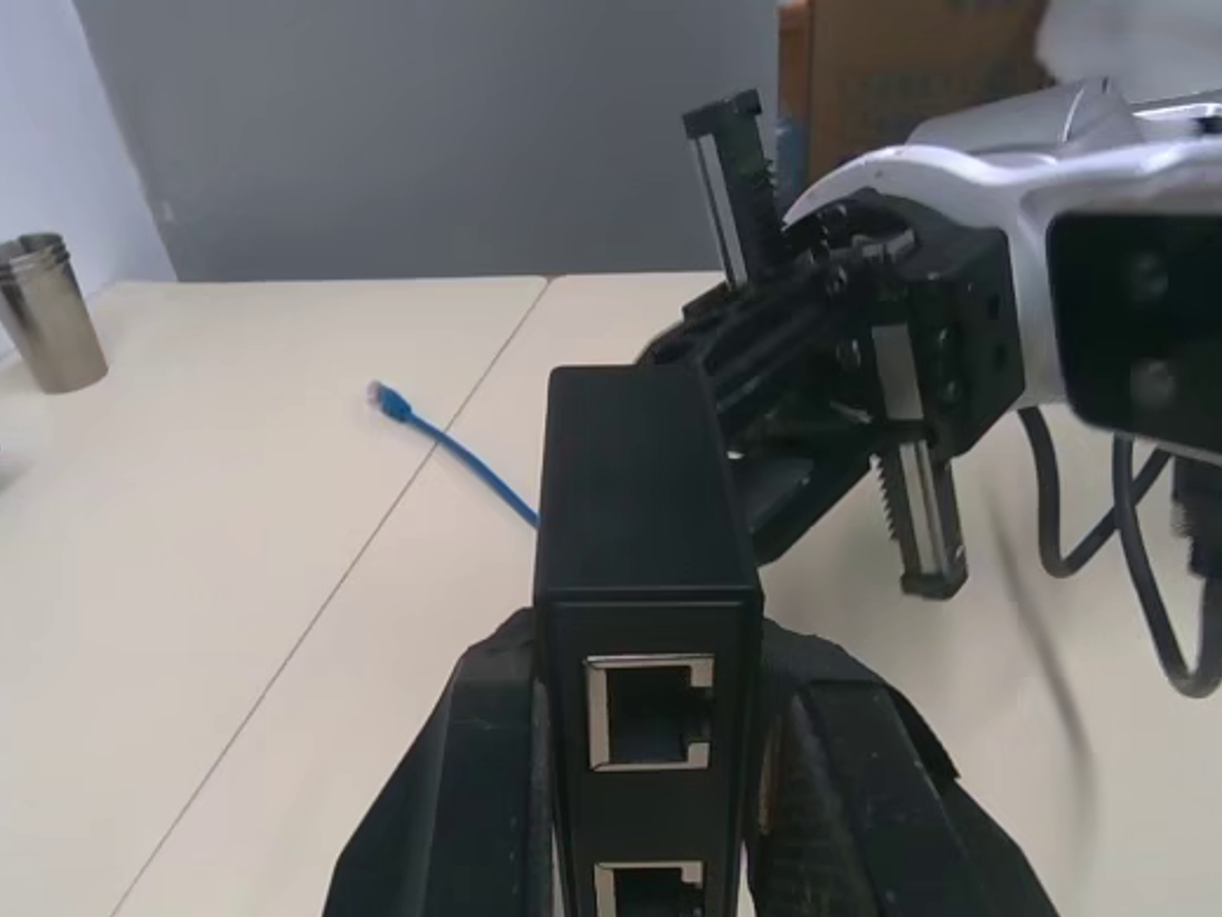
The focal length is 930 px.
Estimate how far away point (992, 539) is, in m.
0.375
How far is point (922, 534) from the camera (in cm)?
20.3
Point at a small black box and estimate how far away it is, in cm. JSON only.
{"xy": [642, 567], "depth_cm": 8.4}
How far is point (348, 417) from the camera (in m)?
0.534
